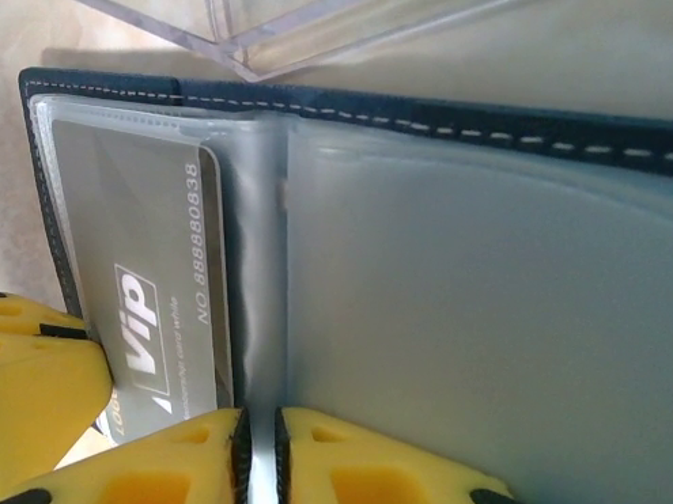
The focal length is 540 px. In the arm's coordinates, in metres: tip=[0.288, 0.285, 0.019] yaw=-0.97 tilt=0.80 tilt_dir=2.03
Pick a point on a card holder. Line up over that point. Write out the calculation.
Card holder: at (367, 106)
Where the gripper would land: (262, 433)
Gap right in the picture ≈ 0.013 m
Gap up in the picture ≈ 0.056 m
Picture right, in the arm's axes = (cos(yaw), sin(yaw)) = (cos(-0.97), sin(-0.97)) = (0.565, -0.825)
Picture up, in the arm's axes = (-sin(yaw), cos(yaw)) = (0.825, 0.565)
Move = gap right × picture right + gap up × picture up = 0.013 × (0.565, -0.825) + 0.056 × (0.825, 0.565) = (0.054, 0.021) m
New position = tip + move = (0.288, 0.285) + (0.054, 0.021) = (0.342, 0.306) m
Distance to move = √(0.054² + 0.021²) = 0.058 m
Lined up already (within 0.02 m)? 0.058 ≥ 0.02, so no
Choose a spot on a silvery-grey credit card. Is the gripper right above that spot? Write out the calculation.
Silvery-grey credit card: at (143, 212)
Where the gripper would land: (262, 433)
Gap right in the picture ≈ -0.027 m
Gap up in the picture ≈ 0.035 m
Picture right, in the arm's axes = (cos(yaw), sin(yaw)) = (cos(-0.97), sin(-0.97)) = (0.565, -0.825)
Picture up, in the arm's axes = (-sin(yaw), cos(yaw)) = (0.825, 0.565)
Move = gap right × picture right + gap up × picture up = -0.027 × (0.565, -0.825) + 0.035 × (0.825, 0.565) = (0.014, 0.042) m
New position = tip + move = (0.288, 0.285) + (0.014, 0.042) = (0.302, 0.327) m
Distance to move = √(0.014² + 0.042²) = 0.044 m
Lined up (within 0.02 m)? 0.044 ≥ 0.02, so no
